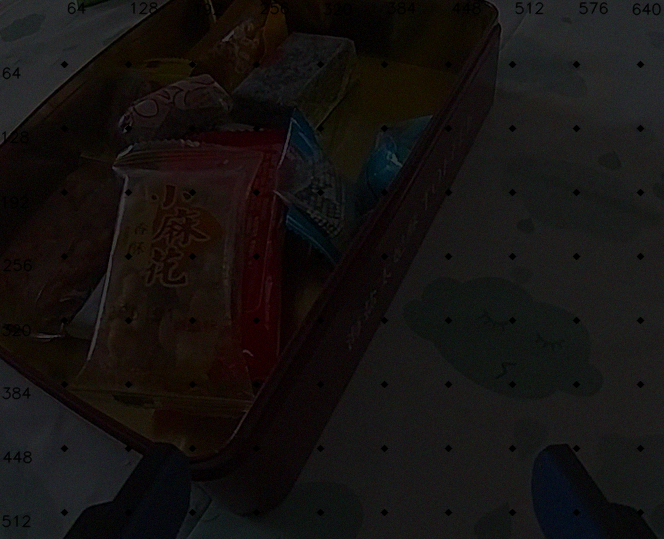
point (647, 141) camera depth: 23.7cm.
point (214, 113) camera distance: 24.2cm.
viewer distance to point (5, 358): 14.7cm.
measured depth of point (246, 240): 17.8cm.
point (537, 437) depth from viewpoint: 16.2cm.
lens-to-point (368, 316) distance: 17.8cm.
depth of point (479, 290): 19.8cm.
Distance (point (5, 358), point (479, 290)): 16.5cm.
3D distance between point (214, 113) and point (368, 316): 12.7cm.
